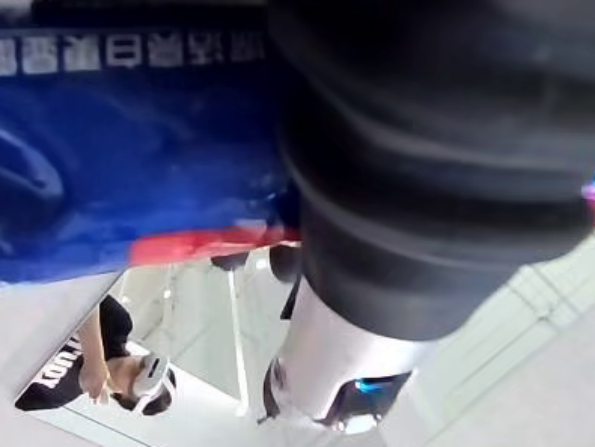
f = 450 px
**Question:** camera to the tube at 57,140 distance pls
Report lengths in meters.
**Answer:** Measured from the camera, the tube at 57,140 is 0.065 meters away.

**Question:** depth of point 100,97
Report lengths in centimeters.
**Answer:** The camera sees point 100,97 at a depth of 6.5 centimeters.

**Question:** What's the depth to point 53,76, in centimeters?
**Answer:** Measured from the camera, point 53,76 is 6.7 centimeters away.

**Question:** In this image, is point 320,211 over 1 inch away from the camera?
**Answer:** Yes.

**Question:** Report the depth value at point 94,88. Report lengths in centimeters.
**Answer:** In camera coordinates, point 94,88 has a depth of 6.6 centimeters.

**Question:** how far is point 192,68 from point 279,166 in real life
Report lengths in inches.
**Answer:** Taking depth into account, point 279,166 and point 192,68 are 0.8 inches apart.

